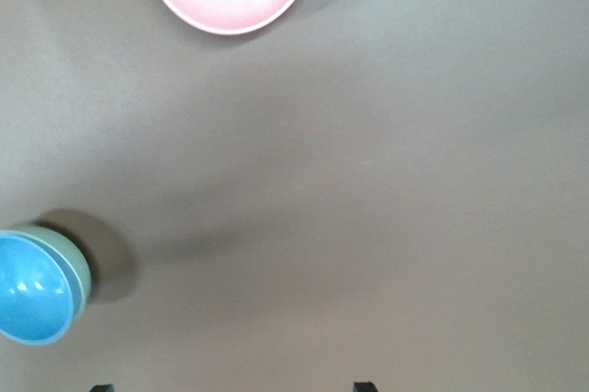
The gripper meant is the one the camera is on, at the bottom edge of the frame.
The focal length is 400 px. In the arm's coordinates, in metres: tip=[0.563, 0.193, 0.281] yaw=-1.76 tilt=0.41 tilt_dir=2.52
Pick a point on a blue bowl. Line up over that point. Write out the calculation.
Blue bowl: at (23, 291)
Spot straight below the gripper: (298, 171)
Error right in the picture ≈ -0.338 m
Error up in the picture ≈ -0.158 m
Picture right, in the arm's axes = (cos(yaw), sin(yaw)) = (cos(-1.76), sin(-1.76)) = (-0.188, -0.982)
Picture up, in the arm's axes = (-sin(yaw), cos(yaw)) = (0.982, -0.188)
Move = error right · picture right + error up · picture up = -0.338 · (-0.188, -0.982) + (-0.158) · (0.982, -0.188) = (-0.092, 0.362) m
Target = tip + move = (0.563, 0.193) + (-0.092, 0.362) = (0.471, 0.555) m
Distance to move = √((-0.092)² + 0.362²) = 0.374 m
Lined up already (within 0.02 m)? 0.374 ≥ 0.02, so no
